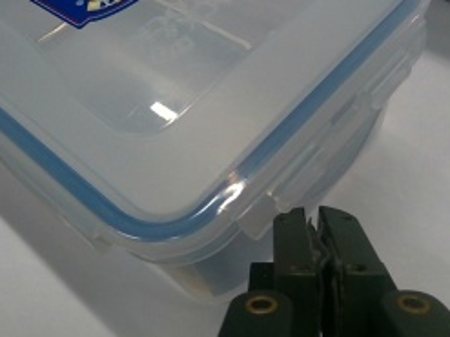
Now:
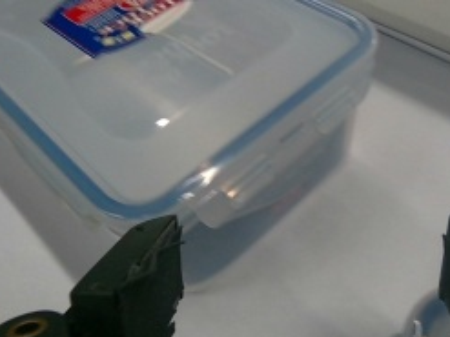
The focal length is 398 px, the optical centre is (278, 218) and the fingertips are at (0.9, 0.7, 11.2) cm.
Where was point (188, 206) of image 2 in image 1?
[230, 218]
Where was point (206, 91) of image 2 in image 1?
[225, 69]
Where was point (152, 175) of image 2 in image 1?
[176, 181]
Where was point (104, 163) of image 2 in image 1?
[112, 167]
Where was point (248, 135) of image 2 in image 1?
[289, 121]
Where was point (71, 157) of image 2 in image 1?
[69, 162]
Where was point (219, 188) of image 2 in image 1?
[263, 191]
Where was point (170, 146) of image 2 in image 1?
[194, 141]
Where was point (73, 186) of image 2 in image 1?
[75, 200]
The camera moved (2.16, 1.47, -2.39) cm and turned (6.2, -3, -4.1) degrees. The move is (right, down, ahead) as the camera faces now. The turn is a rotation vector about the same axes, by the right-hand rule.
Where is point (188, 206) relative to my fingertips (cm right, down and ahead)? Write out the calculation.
In image 1: (230, 218)
Lens distortion: small
With the camera's turn undone = (230, 218) rotated by (-6.2, 3, 4.1) degrees = (249, 258)
Parallax in x = 249 - 188 = 61 px
Pixels from centre = 249 - 278 = -29 px
Depth = (focal length × move right - pixels from centre × move ahead) / parallax = (398 × 2.16 - (-29) × (-2.39)) / 61 = (859.68 - 69.31) / 61 = 790.37 / 61 = 13.0 cm
Right of the camera = (x - centre x) × depth / focal length = (188 - 278) × 13.0 / 398 = -2.9 cm
Down from the camera = (y - centre y) × depth / focal length = (206 - 218) × 13.0 / 398 = -0.4 cm
From the fingertips = (right, down, depth) - fingertips = (-2.9, -0.4, 13.0) - (0.9, 0.7, 11.2) = (-3.8, -1.1, 1.8) cm
If I closed now, would that point be between the fingertips? no
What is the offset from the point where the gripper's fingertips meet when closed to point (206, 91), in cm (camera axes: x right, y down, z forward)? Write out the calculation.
In image 1: (225, 69)
Lens distortion: small
With the camera's turn undone = (225, 69) rotated by (-6.2, 3, 4.1) degrees = (256, 114)
Parallax in x = 256 - 206 = 50 px
Pixels from centre = 256 - 278 = -22 px
Depth = (focal length × move right - pixels from centre × move ahead) / parallax = (398 × 2.16 - (-22) × (-2.39)) / 50 = (859.68 - 52.58) / 50 = 807.1 / 50 = 16.1 cm
Right of the camera = (x - centre x) × depth / focal length = (206 - 278) × 16.1 / 398 = -2.9 cm
Down from the camera = (y - centre y) × depth / focal length = (91 - 218) × 16.1 / 398 = -5.1 cm
From the fingertips = (right, down, depth) - fingertips = (-2.9, -5.1, 16.1) - (0.9, 0.7, 11.2) = (-3.8, -5.8, 4.9) cm
If I closed now, would that point be between the fingertips? no
